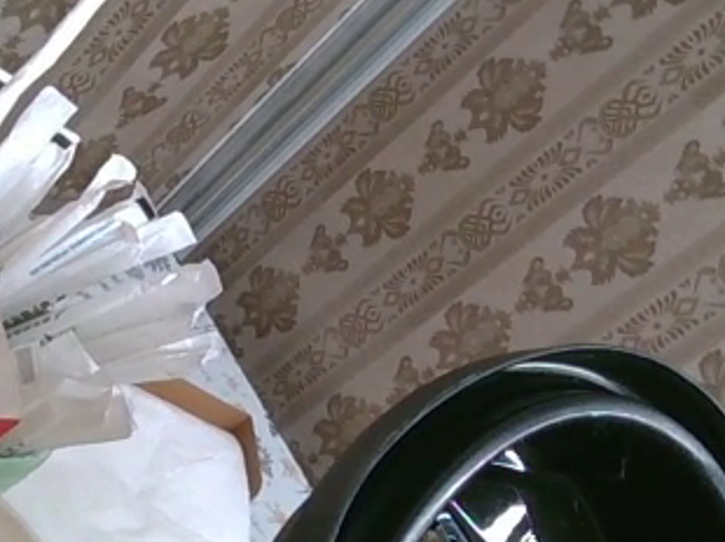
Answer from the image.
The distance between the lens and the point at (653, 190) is 695 mm.
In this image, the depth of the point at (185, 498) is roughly 527 mm.
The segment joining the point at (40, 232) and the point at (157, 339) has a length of 59 mm.
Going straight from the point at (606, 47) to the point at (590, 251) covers 151 mm.
